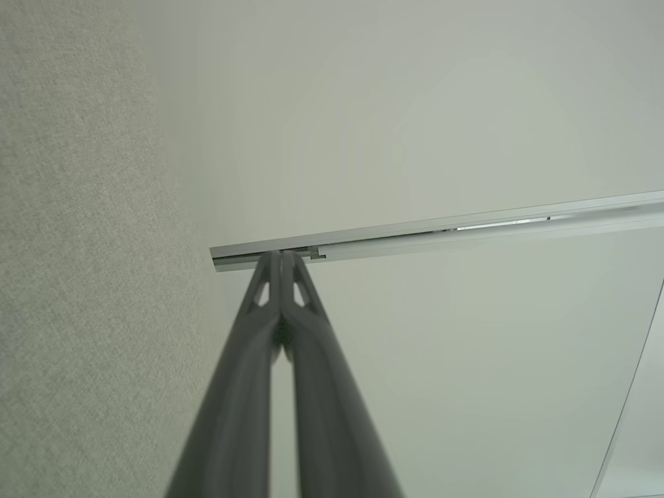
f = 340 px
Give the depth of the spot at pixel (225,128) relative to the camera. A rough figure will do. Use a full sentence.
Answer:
The spot at pixel (225,128) sits 64 centimeters from the camera.
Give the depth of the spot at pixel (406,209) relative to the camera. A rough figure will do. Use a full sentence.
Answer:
The spot at pixel (406,209) sits 74 centimeters from the camera.
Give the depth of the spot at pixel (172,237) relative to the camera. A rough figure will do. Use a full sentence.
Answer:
The spot at pixel (172,237) sits 32 centimeters from the camera.
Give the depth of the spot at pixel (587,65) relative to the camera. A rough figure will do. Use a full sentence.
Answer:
The spot at pixel (587,65) sits 63 centimeters from the camera.
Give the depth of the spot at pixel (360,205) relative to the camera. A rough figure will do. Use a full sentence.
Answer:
The spot at pixel (360,205) sits 73 centimeters from the camera.
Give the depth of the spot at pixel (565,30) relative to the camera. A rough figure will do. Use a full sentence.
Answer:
The spot at pixel (565,30) sits 60 centimeters from the camera.
